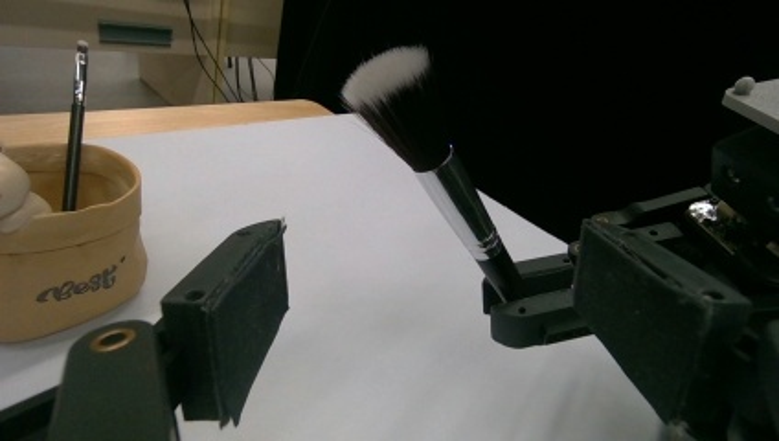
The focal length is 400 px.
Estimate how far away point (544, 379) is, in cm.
29.1
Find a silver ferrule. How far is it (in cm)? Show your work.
Location: (451, 188)
Edges: (447, 220), (479, 199)
Apparent span = √((479 - 447)² + (220 - 199)²) = 38 px
True span ≈ 1.2 cm
Depth = focal length × true span / apparent span = 400 × 1.2 / 38 = 12.6 cm
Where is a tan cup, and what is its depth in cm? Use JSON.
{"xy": [74, 254], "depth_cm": 18.9}
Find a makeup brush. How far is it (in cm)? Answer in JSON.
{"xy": [390, 92], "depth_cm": 9.8}
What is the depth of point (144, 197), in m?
0.316
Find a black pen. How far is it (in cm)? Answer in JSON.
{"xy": [79, 81], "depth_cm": 21.7}
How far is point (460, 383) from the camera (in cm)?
26.5
